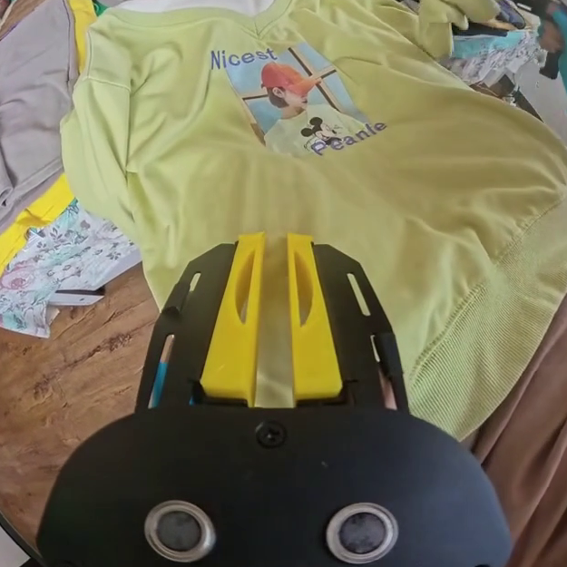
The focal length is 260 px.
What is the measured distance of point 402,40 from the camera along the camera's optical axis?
0.229 meters

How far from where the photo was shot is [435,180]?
216mm

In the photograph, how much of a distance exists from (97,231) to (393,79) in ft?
1.631

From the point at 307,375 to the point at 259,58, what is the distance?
346 millimetres

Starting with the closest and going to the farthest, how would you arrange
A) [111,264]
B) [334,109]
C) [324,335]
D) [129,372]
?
[324,335] < [334,109] < [111,264] < [129,372]

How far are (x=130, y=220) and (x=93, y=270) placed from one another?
0.949ft

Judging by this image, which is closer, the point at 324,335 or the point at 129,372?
the point at 324,335

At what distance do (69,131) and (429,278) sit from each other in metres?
0.369

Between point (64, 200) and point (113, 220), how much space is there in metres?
0.080

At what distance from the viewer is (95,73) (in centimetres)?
14.5

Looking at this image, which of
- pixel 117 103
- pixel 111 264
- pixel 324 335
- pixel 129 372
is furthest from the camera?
pixel 129 372

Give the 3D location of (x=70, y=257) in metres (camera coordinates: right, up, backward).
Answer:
(-0.378, 0.028, -0.360)

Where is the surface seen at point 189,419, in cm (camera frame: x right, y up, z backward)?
(-2.1, -3.3, -5.4)

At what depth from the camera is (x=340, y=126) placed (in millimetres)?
249

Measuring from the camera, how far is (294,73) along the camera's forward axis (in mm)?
245

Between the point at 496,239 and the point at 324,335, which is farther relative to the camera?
the point at 496,239

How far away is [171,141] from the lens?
0.212m

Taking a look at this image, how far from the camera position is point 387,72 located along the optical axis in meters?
0.232

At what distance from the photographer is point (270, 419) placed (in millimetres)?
55

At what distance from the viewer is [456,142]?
0.208m

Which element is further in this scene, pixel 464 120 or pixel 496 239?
pixel 464 120

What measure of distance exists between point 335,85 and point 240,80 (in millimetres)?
119

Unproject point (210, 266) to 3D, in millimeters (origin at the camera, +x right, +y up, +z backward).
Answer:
(-30, 6, -101)
